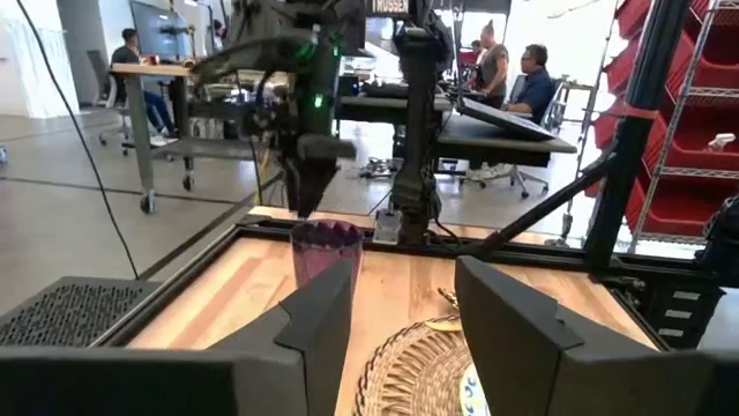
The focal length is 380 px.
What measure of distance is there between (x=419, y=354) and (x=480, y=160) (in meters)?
0.599

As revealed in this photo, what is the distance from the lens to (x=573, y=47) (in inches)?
148.93

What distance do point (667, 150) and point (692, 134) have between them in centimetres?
12.1

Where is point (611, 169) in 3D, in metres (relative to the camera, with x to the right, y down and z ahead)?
(0.430, -0.077, 0.668)

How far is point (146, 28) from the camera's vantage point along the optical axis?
3.561 metres

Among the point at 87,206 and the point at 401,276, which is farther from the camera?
the point at 87,206

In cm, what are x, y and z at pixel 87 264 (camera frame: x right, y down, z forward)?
(-159.7, 29.0, 207.1)

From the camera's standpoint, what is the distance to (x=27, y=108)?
4475mm

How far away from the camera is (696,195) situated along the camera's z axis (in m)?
1.870

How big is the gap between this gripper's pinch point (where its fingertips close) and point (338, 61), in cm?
37.0

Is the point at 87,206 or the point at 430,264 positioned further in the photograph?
the point at 87,206

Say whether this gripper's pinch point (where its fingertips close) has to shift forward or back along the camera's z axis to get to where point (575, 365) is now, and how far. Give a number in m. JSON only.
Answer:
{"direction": "back", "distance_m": 0.055}

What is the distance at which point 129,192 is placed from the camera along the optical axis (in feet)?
10.484

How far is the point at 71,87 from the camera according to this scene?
15.408 ft

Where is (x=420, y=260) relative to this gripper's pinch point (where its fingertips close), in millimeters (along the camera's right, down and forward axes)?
(86, 77, 636)

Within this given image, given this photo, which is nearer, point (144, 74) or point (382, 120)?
point (382, 120)

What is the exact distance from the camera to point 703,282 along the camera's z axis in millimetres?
713

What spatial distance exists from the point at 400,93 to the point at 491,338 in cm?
104.7

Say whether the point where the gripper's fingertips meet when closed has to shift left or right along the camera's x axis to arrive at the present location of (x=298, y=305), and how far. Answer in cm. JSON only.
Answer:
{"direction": "left", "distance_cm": 2.5}

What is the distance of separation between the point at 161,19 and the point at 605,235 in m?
4.327

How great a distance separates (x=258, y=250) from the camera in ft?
2.428

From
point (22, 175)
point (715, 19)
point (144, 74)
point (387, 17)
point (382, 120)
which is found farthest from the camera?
point (22, 175)

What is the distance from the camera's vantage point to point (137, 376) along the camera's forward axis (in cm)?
3.4

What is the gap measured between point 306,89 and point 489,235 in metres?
0.553

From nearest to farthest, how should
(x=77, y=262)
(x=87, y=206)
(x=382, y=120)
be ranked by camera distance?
(x=382, y=120) → (x=77, y=262) → (x=87, y=206)

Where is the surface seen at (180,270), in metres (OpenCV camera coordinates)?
(-0.319, 0.098, 0.619)

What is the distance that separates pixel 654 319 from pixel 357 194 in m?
2.789
